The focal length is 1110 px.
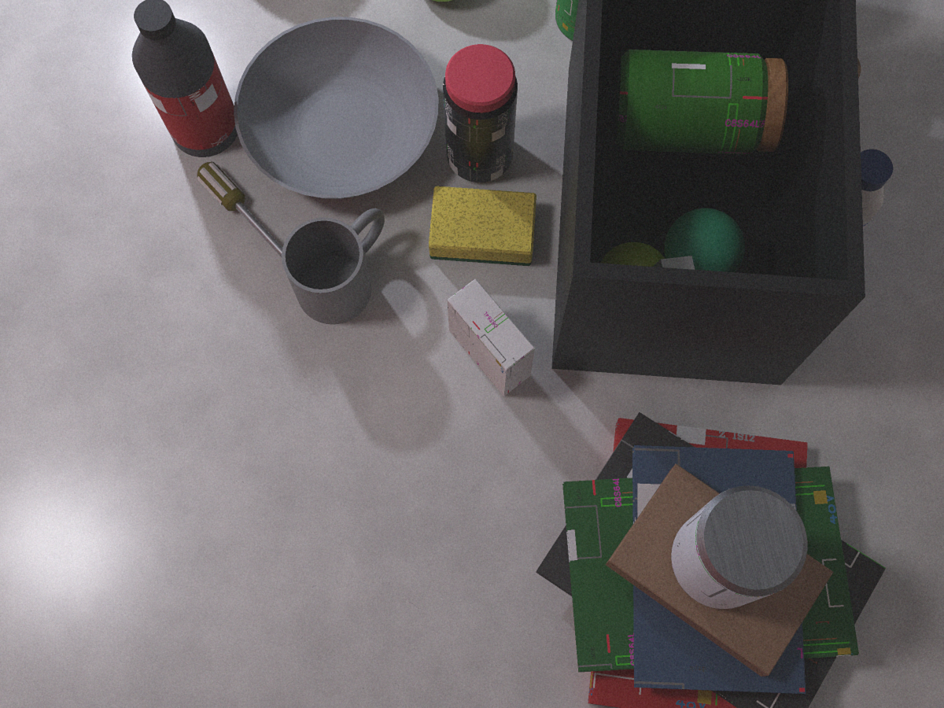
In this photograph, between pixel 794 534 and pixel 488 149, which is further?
pixel 488 149

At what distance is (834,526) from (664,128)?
34.4cm

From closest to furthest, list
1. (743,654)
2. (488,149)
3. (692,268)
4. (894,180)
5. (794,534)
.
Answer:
(794,534) → (743,654) → (692,268) → (488,149) → (894,180)

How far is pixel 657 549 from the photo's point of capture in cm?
84.9

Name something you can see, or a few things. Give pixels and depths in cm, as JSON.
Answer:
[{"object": "screwdriver", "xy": [231, 197], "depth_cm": 100.2}]

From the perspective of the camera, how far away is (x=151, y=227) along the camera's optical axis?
1.017 metres

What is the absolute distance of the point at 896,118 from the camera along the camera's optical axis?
41.26 inches

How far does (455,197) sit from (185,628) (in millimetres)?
433

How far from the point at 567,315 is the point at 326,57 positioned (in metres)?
0.385

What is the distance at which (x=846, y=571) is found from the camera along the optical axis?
0.890 metres

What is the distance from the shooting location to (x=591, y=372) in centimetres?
97.4

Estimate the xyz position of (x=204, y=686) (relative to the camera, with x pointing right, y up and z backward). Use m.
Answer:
(-0.216, -0.268, -0.896)

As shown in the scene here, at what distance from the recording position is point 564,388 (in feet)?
3.182

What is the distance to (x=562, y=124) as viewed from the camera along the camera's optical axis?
104.7cm

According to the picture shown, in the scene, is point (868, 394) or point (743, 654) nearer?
point (743, 654)

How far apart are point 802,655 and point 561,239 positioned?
0.392 meters

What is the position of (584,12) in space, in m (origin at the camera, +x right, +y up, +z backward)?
(0.087, 0.263, -0.859)

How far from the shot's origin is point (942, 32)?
3.529ft
